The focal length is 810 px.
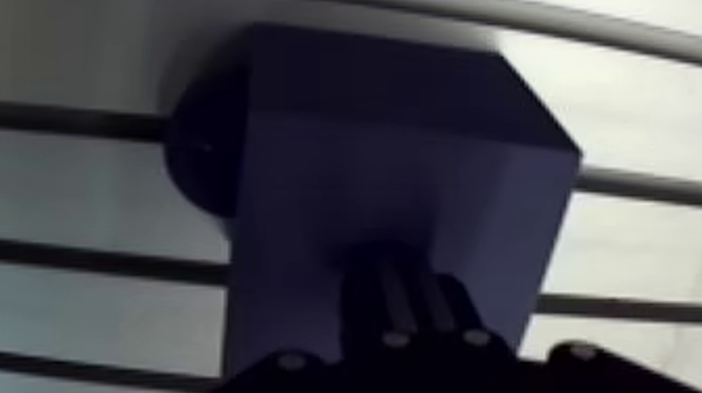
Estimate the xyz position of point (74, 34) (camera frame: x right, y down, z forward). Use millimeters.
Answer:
(-79, -47, 220)

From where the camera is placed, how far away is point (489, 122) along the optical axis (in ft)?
0.594

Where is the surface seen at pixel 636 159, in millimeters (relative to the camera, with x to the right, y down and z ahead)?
(96, -12, 256)

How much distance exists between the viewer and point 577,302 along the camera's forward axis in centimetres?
28.8

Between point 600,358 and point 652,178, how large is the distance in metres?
0.152

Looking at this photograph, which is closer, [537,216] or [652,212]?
[537,216]

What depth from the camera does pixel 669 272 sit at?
28.0 cm

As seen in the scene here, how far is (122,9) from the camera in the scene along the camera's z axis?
8.58 inches

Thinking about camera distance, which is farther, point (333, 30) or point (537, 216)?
point (333, 30)

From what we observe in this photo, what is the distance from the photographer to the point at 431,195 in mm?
175

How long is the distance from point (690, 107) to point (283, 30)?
13.6 centimetres

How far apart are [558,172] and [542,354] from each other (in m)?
0.134

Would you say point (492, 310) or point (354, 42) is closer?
point (492, 310)

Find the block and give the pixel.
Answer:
(400,162)

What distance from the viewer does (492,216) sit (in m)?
0.179

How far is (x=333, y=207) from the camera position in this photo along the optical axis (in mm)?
175

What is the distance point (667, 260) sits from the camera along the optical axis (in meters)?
0.278

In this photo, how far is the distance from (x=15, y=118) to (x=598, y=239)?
0.198 meters
